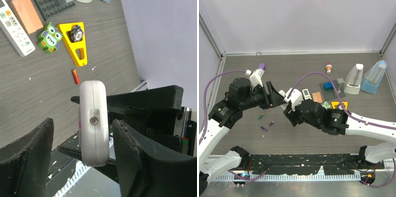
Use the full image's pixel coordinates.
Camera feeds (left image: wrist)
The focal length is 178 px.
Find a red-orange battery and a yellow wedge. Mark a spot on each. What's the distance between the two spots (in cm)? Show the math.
Red-orange battery: pixel (75, 76), depth ~ 52.1 cm
Yellow wedge: pixel (77, 45), depth ~ 51.9 cm
Offset in the image plane ~ 9.3 cm
Depth offset = 52.1 - 51.9 = 0.2 cm
Total distance = sqrt(offset in the image plane**2 + depth offset**2) = sqrt(9.3**2 + 0.2**2) = 9.3 cm
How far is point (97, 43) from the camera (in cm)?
60.9
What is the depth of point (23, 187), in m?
0.072
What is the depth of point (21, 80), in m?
0.406
